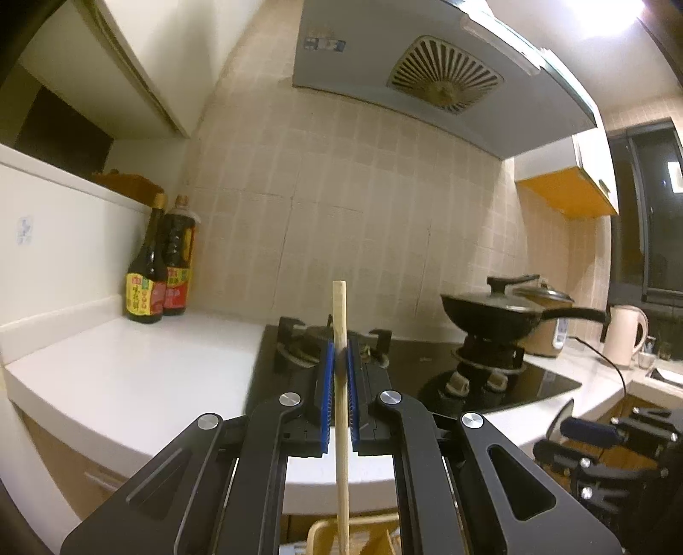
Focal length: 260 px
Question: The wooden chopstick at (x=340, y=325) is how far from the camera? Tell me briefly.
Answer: Around 129 millimeters.

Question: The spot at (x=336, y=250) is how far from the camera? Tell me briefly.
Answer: Around 760 millimeters.

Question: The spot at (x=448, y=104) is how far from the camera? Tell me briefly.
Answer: Around 625 millimeters.

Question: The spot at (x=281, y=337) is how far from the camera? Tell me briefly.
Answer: Around 485 millimeters.

